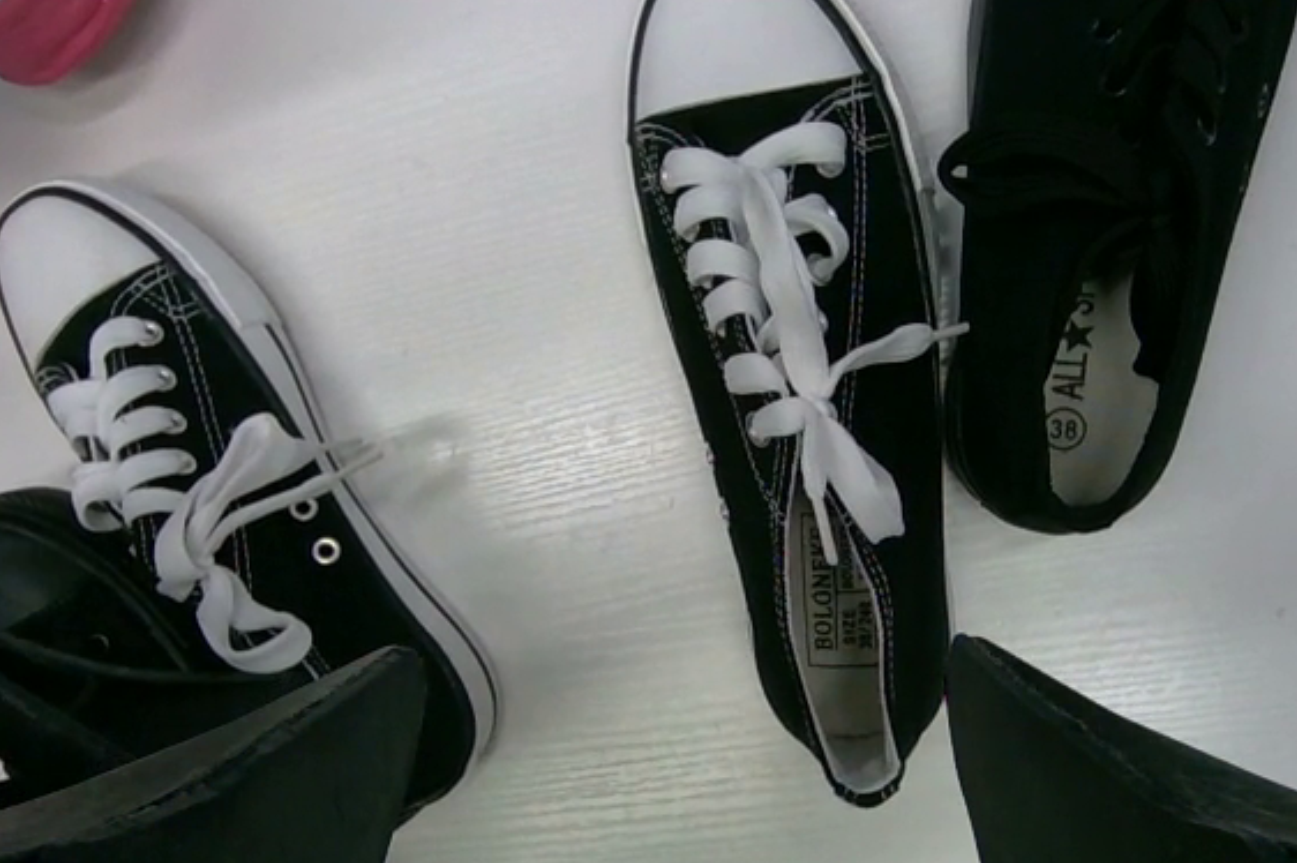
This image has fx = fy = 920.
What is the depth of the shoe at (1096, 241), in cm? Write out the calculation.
Physical size ≈ 6.8 cm
Opposite edges: (964, 214), (1222, 268)
Size in the image = √((1222 − 964)² + (268 − 214)²) = 264 px
Distance from the camera = focal length × physical size ÷ size in the image = 920 × 6.8 ÷ 264 = 23.7 cm
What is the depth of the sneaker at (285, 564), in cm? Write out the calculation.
Physical size ≈ 25.8 cm
Opposite edges: (18, 198), (448, 787)
Size in the image = √((448 − 18)² + (787 − 198)²) = 729 px
Distance from the camera = focal length × physical size ÷ size in the image = 920 × 25.8 ÷ 729 = 32.6 cm
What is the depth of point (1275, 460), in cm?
28.3
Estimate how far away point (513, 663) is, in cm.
33.2
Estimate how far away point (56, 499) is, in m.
0.330
